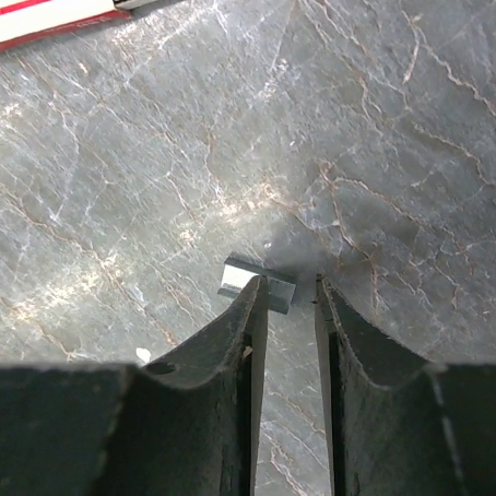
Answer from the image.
**The gripper needs to line up with the box seen at <0, 10>; what side-to-side move does that take?
Options: 7.9cm left | 7.9cm right**
7.9cm left

**how far is the box seen at <0, 10> in front of gripper along the direction its pointing
Options: 0.7cm | 4.2cm | 1.2cm | 2.3cm**
4.2cm

